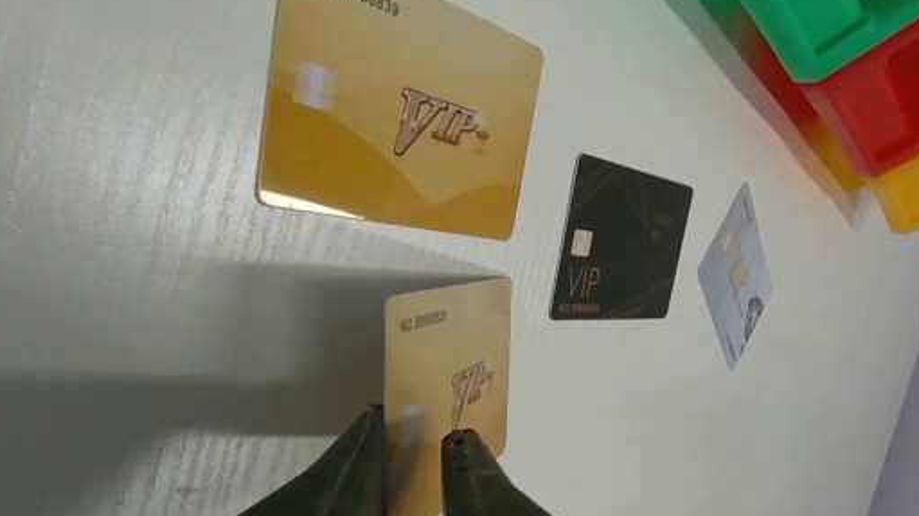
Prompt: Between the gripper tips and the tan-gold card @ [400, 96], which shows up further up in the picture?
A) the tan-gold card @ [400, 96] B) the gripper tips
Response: A)

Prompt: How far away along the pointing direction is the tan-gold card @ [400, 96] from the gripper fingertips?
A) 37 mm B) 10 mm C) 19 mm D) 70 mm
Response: D)

